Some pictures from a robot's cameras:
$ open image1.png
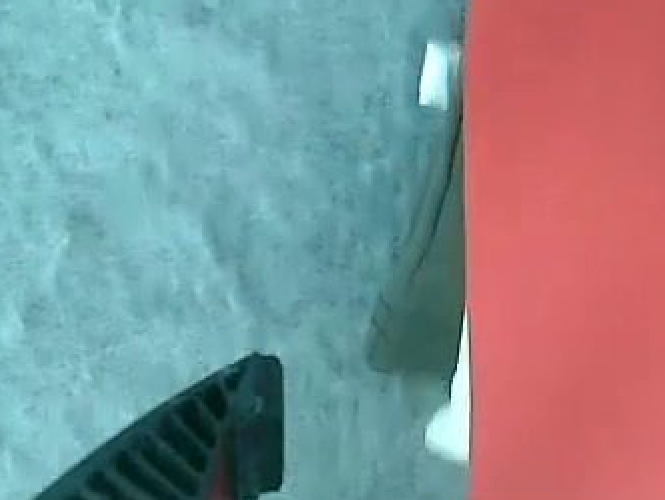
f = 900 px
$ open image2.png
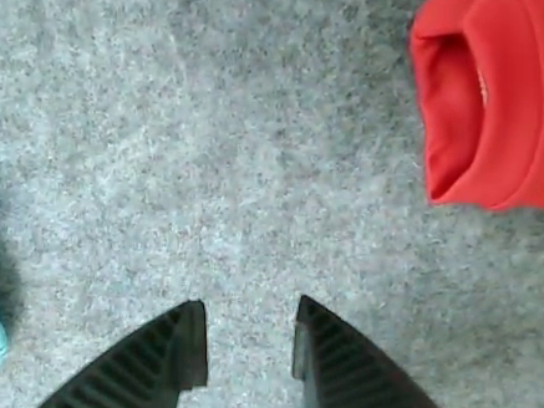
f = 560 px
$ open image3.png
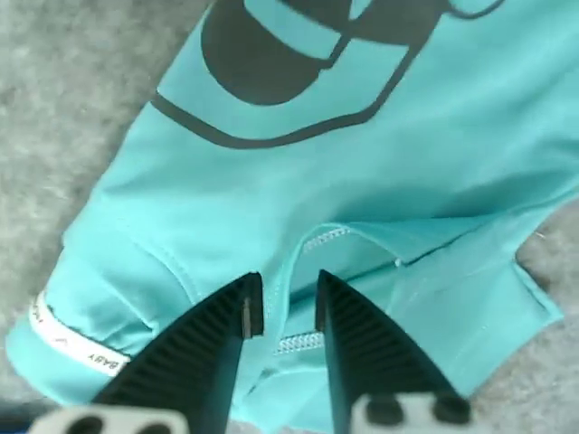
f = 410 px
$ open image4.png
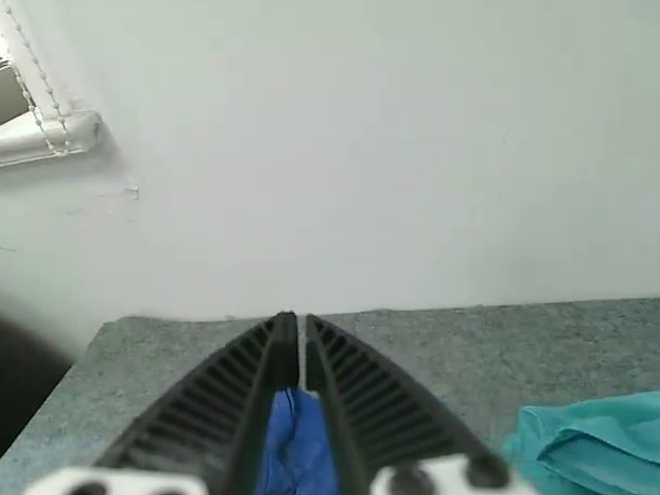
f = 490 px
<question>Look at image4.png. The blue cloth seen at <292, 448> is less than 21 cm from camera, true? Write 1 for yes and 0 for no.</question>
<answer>0</answer>
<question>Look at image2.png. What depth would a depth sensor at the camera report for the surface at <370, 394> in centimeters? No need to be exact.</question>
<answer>The depth of the surface at <370, 394> is 10 cm.</answer>
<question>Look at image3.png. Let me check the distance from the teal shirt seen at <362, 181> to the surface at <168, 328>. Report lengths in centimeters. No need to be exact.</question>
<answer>distance from the teal shirt seen at <362, 181> to the surface at <168, 328> is roughly 9 cm</answer>
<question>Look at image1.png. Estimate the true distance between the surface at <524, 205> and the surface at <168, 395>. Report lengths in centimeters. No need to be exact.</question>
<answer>The actual distance between the surface at <524, 205> and the surface at <168, 395> is close to 12 cm.</answer>
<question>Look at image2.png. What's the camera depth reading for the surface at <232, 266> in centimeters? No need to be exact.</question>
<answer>The photo places the surface at <232, 266> at a depth of 19 cm.</answer>
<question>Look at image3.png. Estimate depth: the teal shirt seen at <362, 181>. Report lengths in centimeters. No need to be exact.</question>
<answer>The depth of the teal shirt seen at <362, 181> is 15 cm.</answer>
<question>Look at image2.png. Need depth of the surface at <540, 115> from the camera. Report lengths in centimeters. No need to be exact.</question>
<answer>The surface at <540, 115> is at a depth of 15 cm.</answer>
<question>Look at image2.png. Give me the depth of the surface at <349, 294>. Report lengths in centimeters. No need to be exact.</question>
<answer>Measured from the camera, the surface at <349, 294> is 20 cm away.</answer>
